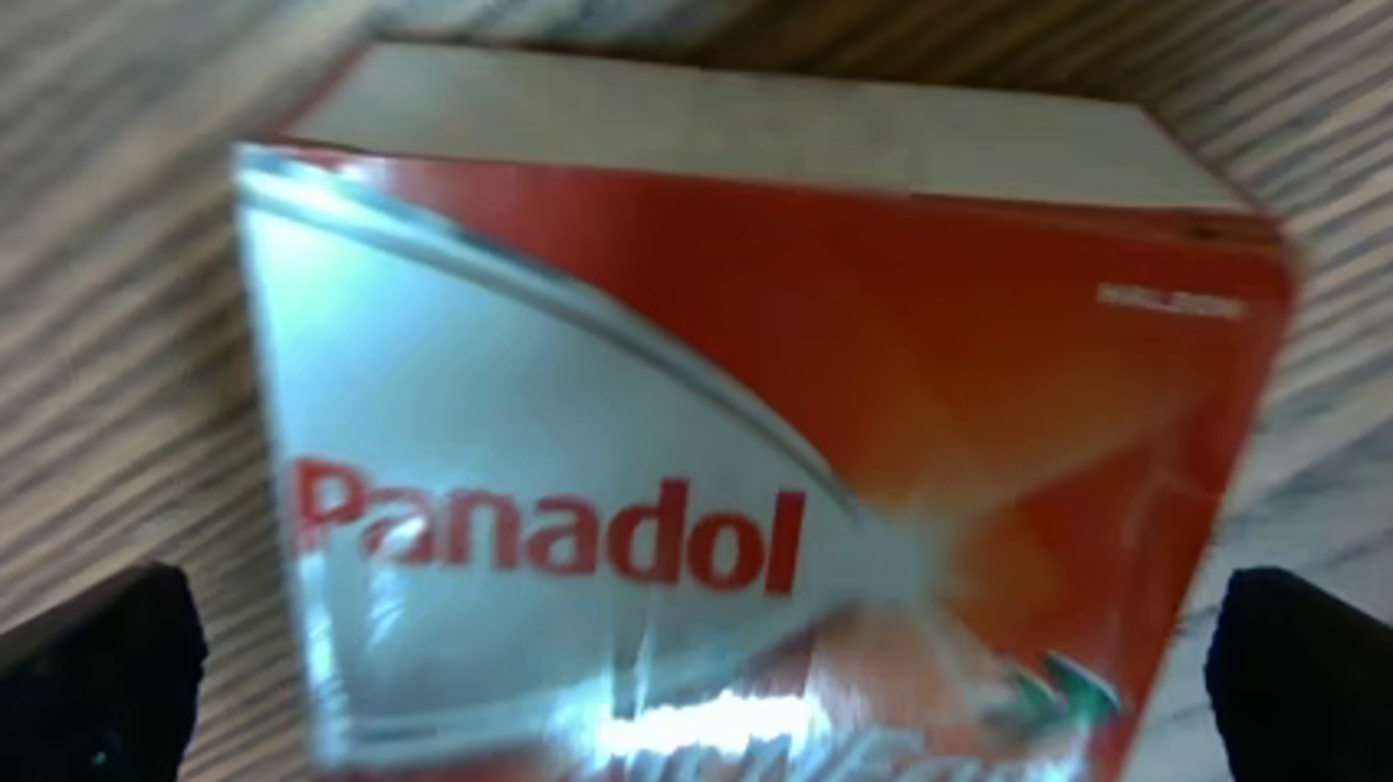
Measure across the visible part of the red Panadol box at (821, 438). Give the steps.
Actual size ≈ 7.0 cm
Endpoints: (274, 438), (1243, 438)
Size in pixels = 1243 - 274 = 969 px
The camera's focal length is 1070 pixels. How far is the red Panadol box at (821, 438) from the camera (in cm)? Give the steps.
Depth = focal length · actual size / size in pixels = 1070 · 7.0 / 969 = 7.7 cm
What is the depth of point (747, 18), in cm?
9.7
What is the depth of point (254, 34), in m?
0.098
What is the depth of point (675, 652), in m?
0.084
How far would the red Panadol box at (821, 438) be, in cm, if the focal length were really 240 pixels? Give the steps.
Depth = focal length · actual size / size in pixels = 240 · 7.0 / 969 = 1.7 cm
